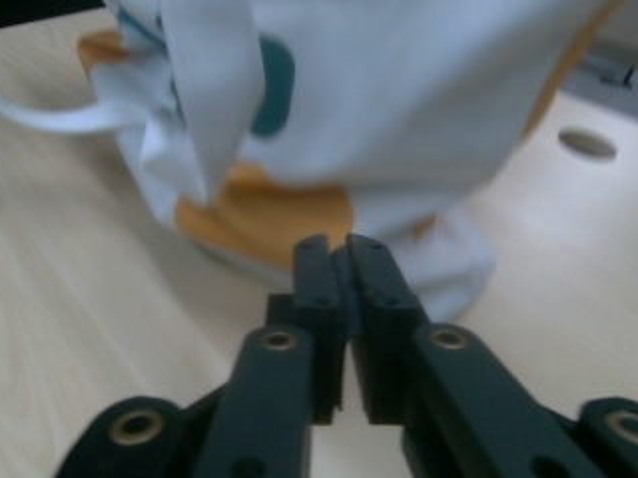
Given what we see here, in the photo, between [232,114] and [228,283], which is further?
[228,283]

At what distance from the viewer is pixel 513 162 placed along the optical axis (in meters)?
0.361

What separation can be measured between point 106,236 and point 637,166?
0.424 m

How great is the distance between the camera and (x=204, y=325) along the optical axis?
0.747 feet

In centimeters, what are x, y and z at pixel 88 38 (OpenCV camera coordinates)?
(-15.2, -13.2, 27.5)

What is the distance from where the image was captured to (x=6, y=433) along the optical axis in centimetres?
18.1

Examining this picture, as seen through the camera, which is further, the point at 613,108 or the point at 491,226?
the point at 613,108

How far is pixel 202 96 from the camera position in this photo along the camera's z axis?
0.125m

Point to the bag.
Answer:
[393, 90]

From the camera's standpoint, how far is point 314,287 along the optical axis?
8.1 centimetres

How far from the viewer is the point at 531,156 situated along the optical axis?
371mm

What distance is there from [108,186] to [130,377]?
15.0cm

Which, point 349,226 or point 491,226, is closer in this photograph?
point 349,226

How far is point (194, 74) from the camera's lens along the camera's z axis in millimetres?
122

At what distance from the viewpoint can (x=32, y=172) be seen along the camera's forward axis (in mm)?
299

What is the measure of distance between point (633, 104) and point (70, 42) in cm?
241.0

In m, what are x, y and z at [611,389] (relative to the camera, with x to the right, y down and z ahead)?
(0.147, 0.076, 0.226)

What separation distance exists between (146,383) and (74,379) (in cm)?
3.4
